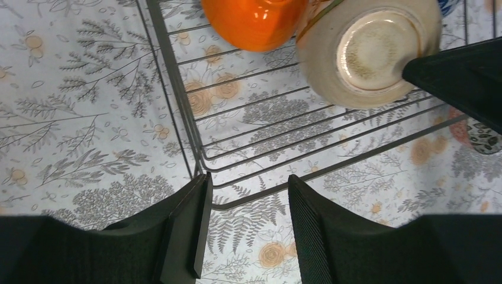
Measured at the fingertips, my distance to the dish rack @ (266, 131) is 18.0 cm.
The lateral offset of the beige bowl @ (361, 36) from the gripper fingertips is 7.7 cm right.
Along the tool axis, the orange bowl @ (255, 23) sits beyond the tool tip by 16.0 cm.
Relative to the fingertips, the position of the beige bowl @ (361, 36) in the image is higher.
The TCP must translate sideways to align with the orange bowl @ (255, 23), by 0.5 cm right.
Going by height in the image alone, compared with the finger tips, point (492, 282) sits lower.
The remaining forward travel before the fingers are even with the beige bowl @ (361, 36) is 8.6 cm.
